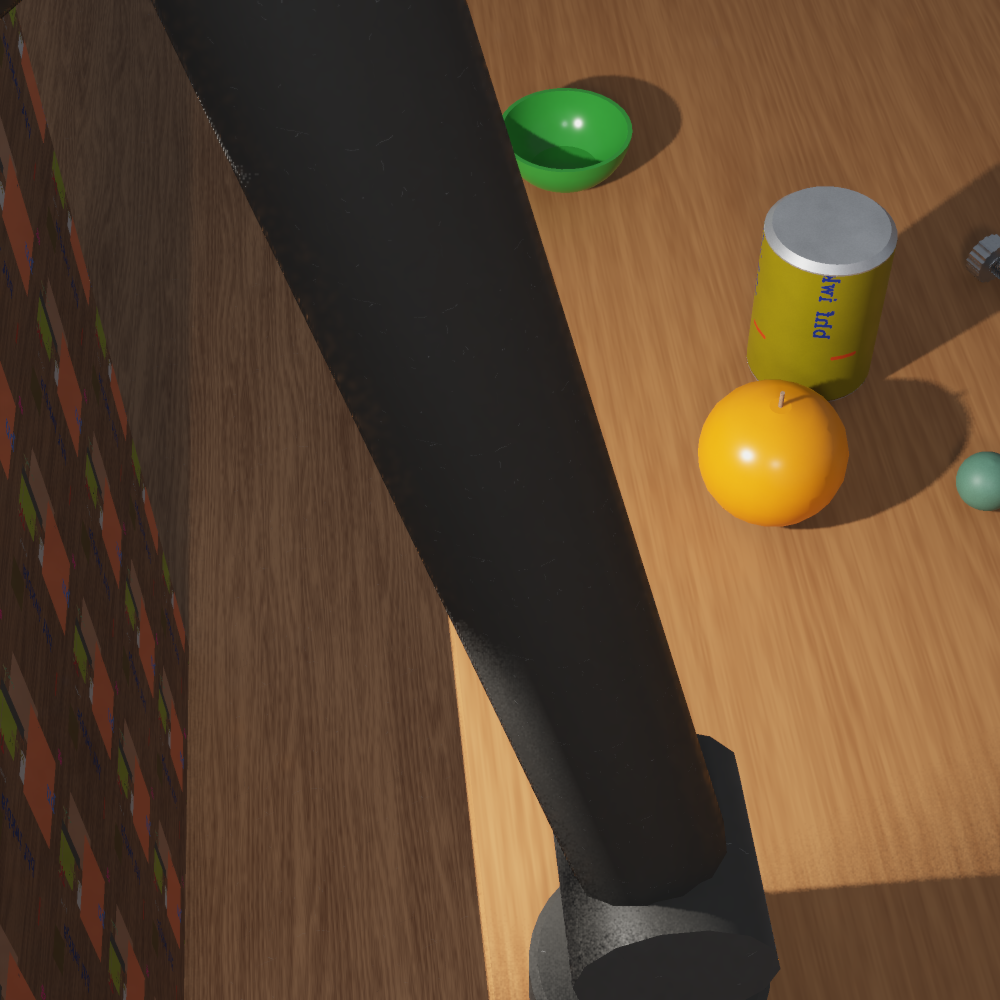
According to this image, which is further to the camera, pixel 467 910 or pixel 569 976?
pixel 467 910

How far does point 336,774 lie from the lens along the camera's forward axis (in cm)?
188.2

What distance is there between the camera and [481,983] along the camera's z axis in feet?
5.65

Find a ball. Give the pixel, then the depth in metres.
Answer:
[980, 481], 0.931 metres

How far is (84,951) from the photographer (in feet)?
4.15

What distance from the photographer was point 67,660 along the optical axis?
1299 millimetres

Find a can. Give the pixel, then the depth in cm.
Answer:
[820,289], 93.4 cm

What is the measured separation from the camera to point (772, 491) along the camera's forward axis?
89.9cm

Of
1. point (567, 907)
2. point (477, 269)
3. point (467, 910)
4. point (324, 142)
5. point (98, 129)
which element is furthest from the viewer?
point (98, 129)

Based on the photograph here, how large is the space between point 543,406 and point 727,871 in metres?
0.28

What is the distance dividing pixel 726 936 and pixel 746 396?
1.173 ft

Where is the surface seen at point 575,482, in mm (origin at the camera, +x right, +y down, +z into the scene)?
(21, -5, 462)

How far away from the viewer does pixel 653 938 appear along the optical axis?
24.91 inches

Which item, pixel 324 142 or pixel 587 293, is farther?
pixel 587 293

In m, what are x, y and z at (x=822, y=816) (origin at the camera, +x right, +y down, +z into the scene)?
(0.158, 0.155, 0.832)

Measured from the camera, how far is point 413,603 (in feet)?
6.66

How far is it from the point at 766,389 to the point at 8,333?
57.1 centimetres

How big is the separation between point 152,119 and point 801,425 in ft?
6.41

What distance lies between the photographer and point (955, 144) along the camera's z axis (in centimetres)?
116.2
